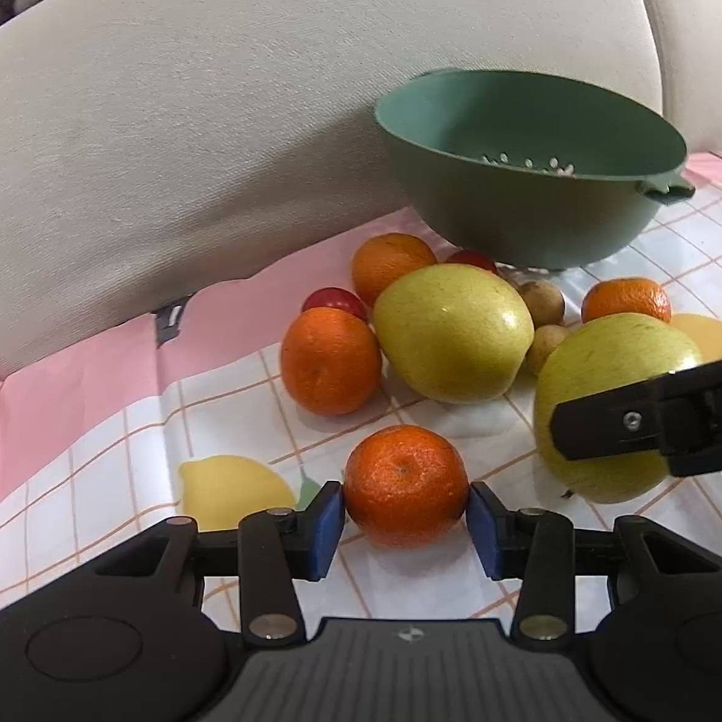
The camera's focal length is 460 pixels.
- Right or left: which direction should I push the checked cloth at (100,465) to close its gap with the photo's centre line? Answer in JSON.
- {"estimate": "right"}
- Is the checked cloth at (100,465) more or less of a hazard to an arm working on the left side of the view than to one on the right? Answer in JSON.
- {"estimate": "more"}
